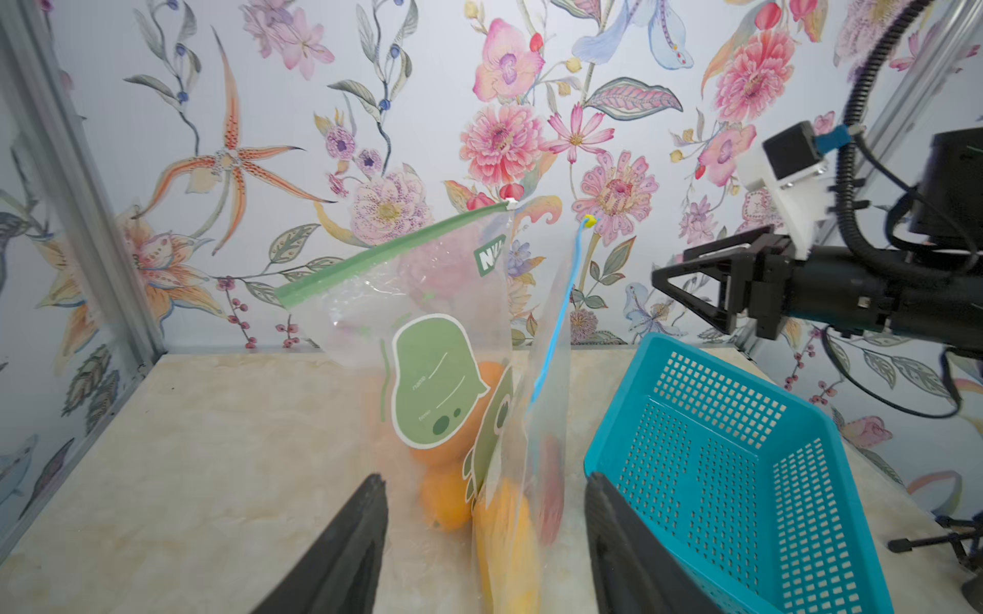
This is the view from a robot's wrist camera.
The bag at <404, 312>: left or right of the hand?
Answer: left
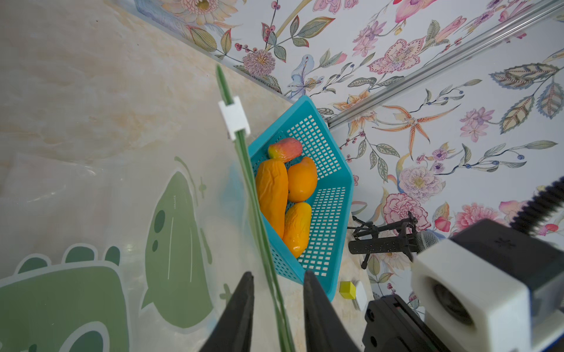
The mango at <286, 149>: left or right of the hand?
Answer: right
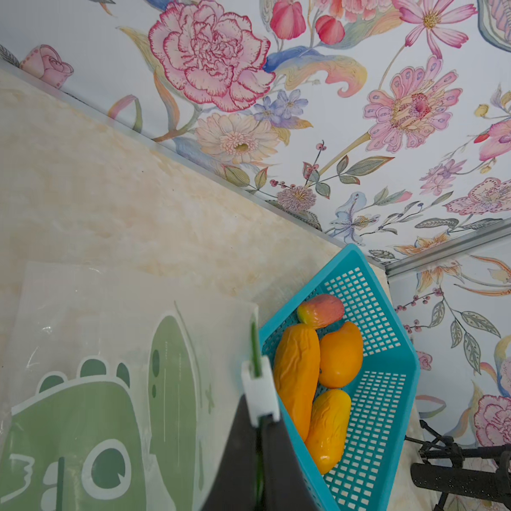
The basket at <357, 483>: left or right of the hand?
Answer: right
